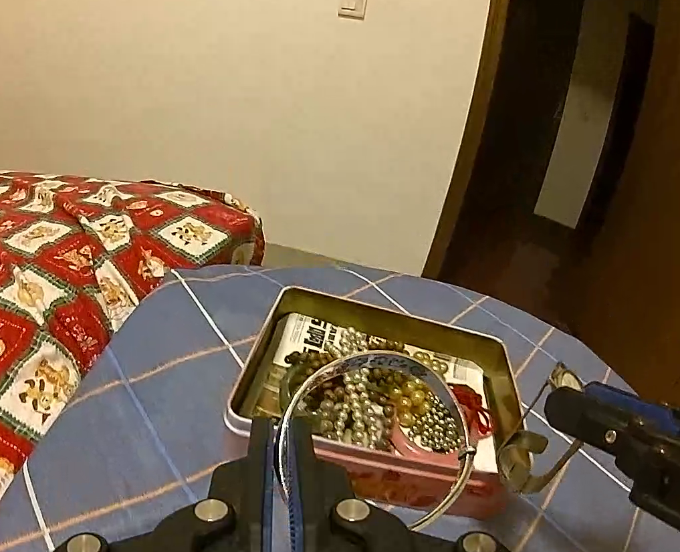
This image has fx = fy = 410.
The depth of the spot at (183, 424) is 24.5 cm.
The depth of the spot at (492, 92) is 124.6 cm.
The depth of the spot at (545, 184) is 290.9 cm.
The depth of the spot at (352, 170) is 142.5 cm.
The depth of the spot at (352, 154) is 140.0 cm.
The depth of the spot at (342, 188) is 146.3 cm.
